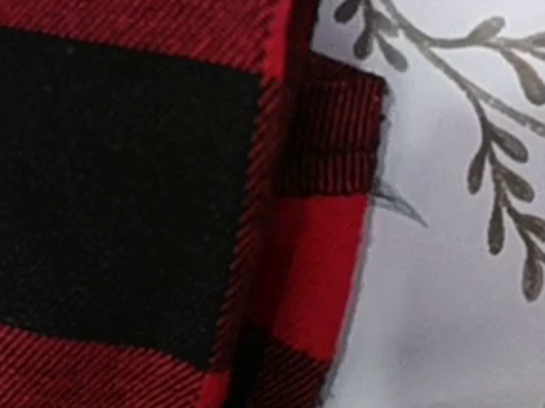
Estimate depth: point (268, 88). Answer in mm.
71 mm from the camera.
What's the z-distance of point (183, 333) from the camera, in mm?
About 78 mm.
Point (76, 380) — depth, in mm?
Around 80 mm.
